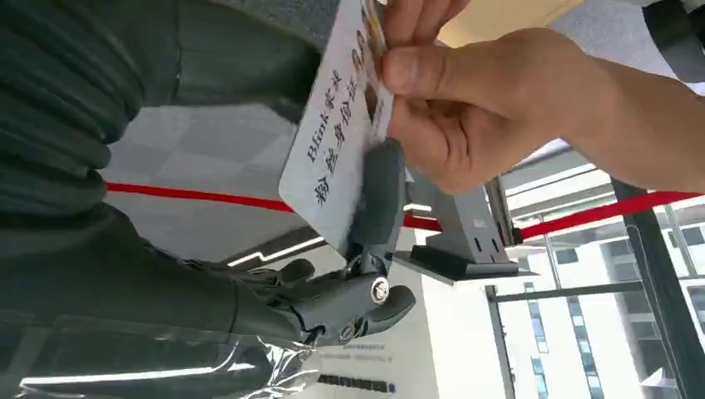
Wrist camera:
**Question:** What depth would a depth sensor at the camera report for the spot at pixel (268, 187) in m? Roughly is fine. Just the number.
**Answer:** 3.3

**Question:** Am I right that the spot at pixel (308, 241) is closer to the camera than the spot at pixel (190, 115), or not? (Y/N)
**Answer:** N.

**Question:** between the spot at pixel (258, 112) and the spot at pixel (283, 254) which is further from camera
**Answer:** spot at pixel (283, 254)

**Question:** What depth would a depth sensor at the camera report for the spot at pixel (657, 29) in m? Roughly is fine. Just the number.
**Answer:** 0.7

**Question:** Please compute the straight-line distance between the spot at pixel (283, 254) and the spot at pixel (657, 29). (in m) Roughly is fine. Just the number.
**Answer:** 4.4

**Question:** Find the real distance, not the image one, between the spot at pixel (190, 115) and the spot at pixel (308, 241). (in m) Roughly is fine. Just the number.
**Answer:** 2.5

